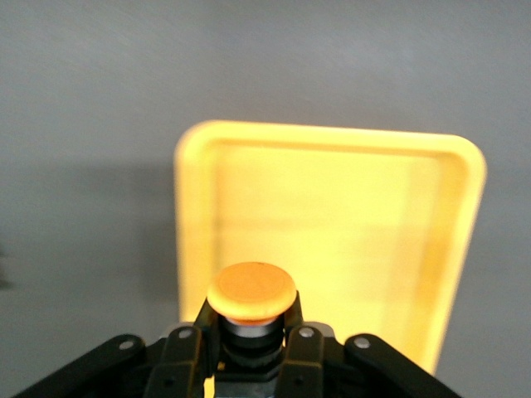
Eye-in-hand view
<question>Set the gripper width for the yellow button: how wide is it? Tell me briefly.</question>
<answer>Roughly 3.8 centimetres.</answer>
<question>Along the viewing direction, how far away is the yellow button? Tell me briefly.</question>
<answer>I'd estimate 13.3 centimetres.</answer>
